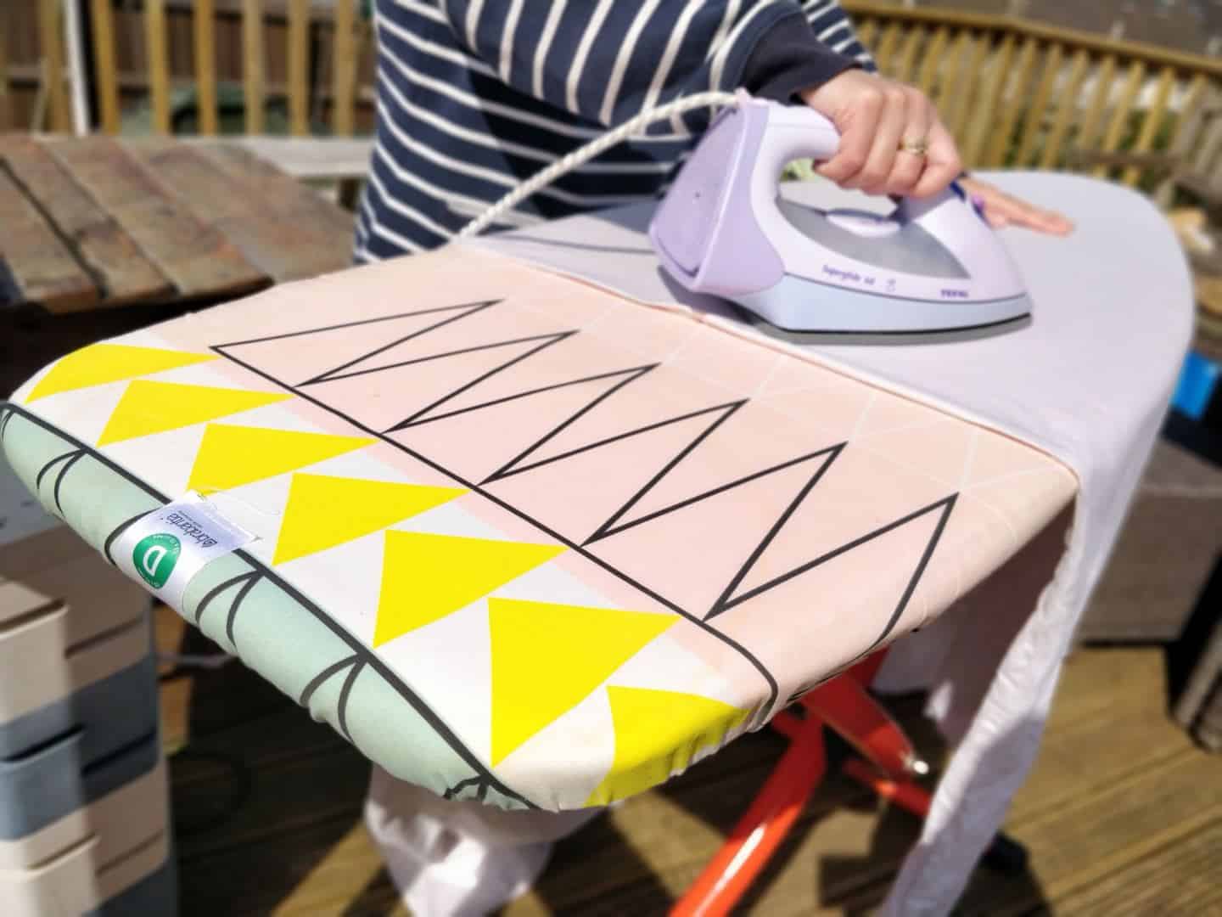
<question>i wonder if the purple and white iron at column 825, row 244 is wider than 3 inches</question>
<answer>Yes.</answer>
<question>How long do you think the purple and white iron at column 825, row 244 is?</question>
<answer>10.2 inches.</answer>
<question>What is the direct line distance between the purple and white iron at column 825, row 244 and the fabric label tag at column 176, row 545?</question>
<answer>19.7 inches.</answer>
